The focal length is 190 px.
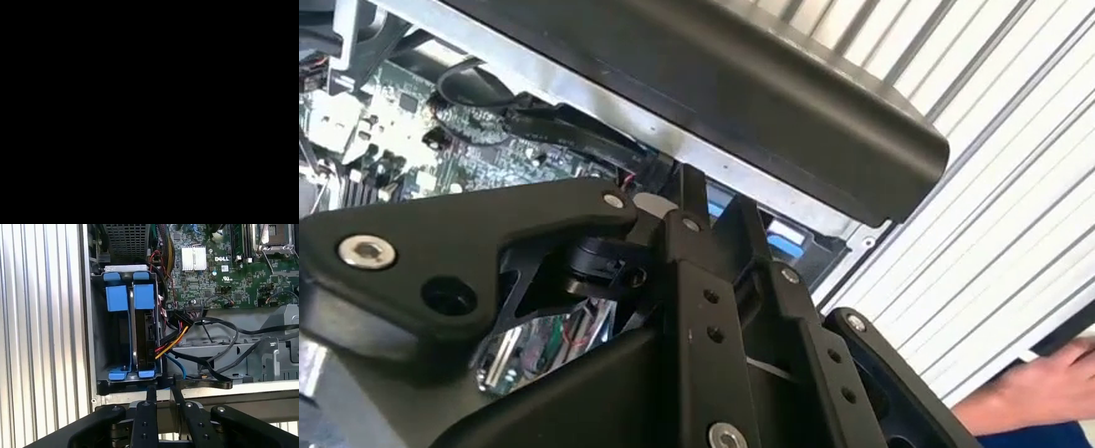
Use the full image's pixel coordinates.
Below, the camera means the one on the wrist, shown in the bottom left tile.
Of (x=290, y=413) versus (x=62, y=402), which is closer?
(x=290, y=413)

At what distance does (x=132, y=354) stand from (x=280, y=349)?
21.6 cm

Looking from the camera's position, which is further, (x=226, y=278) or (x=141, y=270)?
(x=226, y=278)

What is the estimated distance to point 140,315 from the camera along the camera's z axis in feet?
0.662

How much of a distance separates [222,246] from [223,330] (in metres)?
0.158

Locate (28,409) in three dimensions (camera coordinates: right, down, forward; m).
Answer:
(-0.228, 0.133, 0.342)

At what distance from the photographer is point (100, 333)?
23.2cm

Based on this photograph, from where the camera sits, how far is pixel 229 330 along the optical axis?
0.353 m

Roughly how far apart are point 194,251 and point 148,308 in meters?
0.201

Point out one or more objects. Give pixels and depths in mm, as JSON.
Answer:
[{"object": "disk", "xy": [144, 341], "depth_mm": 203}]

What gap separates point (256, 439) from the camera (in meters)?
0.082

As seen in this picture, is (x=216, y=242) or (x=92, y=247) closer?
(x=92, y=247)

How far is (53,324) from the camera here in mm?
345

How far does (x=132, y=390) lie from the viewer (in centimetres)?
18.9

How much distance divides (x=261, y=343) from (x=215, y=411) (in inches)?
6.47

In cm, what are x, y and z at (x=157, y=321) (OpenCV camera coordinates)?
(0.9, -1.8, 20.6)

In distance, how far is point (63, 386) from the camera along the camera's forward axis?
0.347m

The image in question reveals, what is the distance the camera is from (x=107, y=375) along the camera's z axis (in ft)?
0.651
